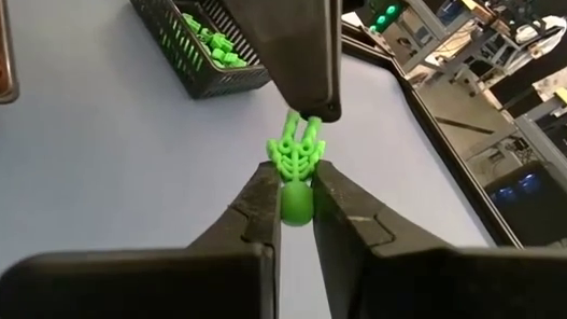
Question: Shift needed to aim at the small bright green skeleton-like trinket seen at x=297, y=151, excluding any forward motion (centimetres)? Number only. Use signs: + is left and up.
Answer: -0.1, 0.9

